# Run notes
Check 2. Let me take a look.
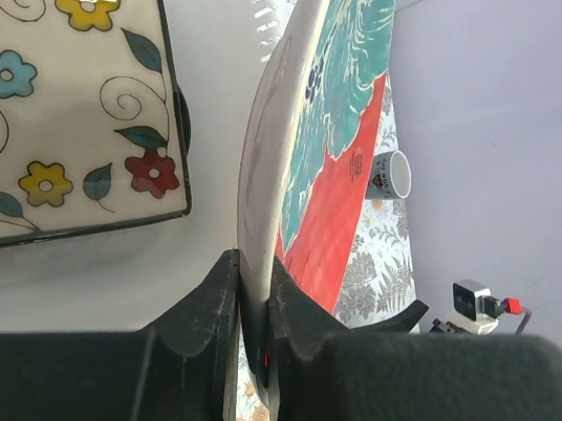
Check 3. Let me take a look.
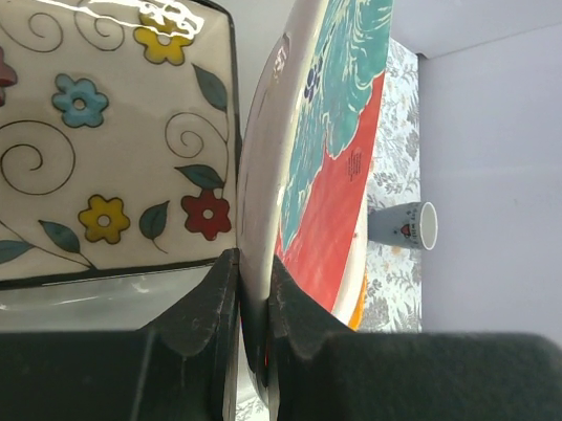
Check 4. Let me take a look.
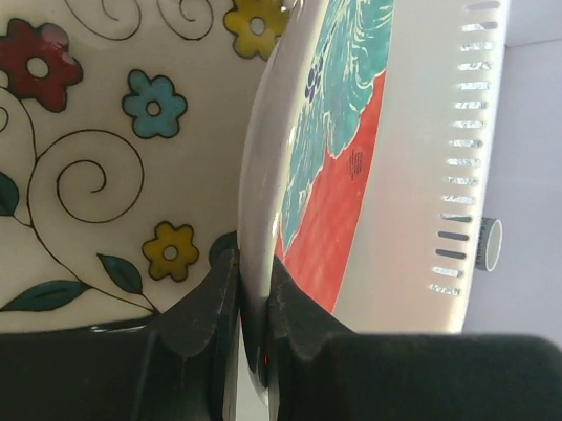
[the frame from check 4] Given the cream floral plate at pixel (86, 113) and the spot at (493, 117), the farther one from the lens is the spot at (493, 117).
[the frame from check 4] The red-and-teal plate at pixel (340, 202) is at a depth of 23.2 centimetres.
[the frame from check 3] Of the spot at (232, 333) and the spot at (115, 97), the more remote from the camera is the spot at (115, 97).
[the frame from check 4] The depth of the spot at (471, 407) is 3.1 centimetres.
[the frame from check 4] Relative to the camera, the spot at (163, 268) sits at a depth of 22.3 centimetres.
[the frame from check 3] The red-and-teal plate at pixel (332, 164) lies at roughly 21.1 centimetres from the camera.
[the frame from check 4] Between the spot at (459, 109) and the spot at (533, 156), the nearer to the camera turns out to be the spot at (459, 109).
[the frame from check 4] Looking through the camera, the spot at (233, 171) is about 24.8 centimetres away.
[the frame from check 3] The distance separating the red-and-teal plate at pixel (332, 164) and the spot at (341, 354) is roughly 17.9 centimetres.
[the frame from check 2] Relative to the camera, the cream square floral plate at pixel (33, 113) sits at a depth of 27.5 centimetres.
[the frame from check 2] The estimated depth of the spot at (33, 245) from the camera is 29.8 centimetres.
